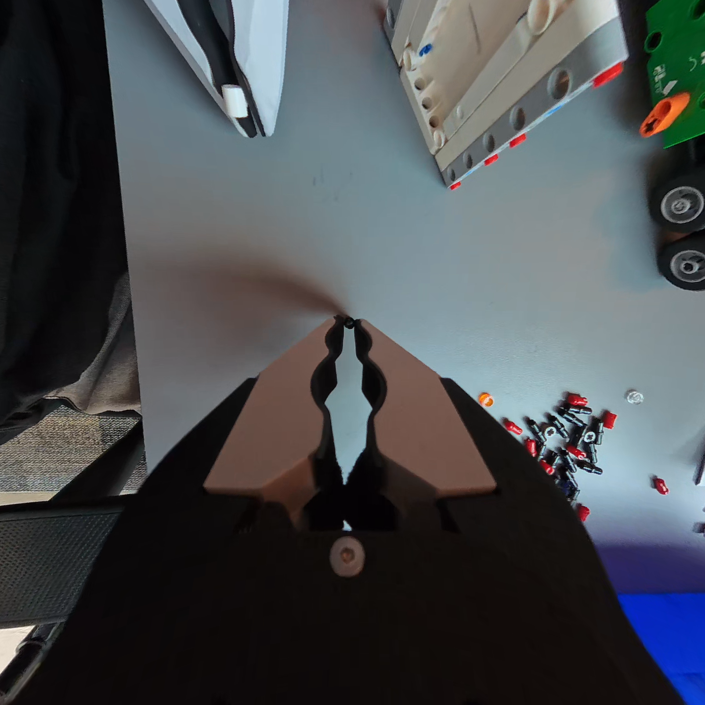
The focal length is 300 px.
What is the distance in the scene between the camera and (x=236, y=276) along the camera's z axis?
14.9 cm

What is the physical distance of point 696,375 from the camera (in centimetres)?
19.0

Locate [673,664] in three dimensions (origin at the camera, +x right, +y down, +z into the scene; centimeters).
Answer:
(19.6, 18.9, 18.0)

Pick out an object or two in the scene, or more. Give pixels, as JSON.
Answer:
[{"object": "tiny black pin", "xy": [349, 323]}]

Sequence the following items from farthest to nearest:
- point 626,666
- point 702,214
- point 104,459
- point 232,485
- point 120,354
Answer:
point 104,459 → point 120,354 → point 702,214 → point 232,485 → point 626,666

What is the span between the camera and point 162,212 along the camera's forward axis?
5.49 inches

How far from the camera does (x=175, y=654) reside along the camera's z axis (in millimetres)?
40

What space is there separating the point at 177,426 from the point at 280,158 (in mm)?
149

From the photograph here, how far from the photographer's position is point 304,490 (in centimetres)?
7.0

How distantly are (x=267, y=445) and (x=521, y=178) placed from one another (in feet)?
0.572

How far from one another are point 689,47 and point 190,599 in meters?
0.240

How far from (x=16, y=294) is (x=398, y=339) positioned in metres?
0.229

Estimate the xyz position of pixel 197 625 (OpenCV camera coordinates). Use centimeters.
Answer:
(-2.2, 3.9, 4.2)

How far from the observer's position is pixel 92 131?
19.1 centimetres

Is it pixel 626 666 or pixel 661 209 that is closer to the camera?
pixel 626 666

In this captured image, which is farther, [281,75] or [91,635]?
[281,75]

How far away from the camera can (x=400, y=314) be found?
0.162 meters

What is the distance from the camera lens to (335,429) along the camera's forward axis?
17.4cm
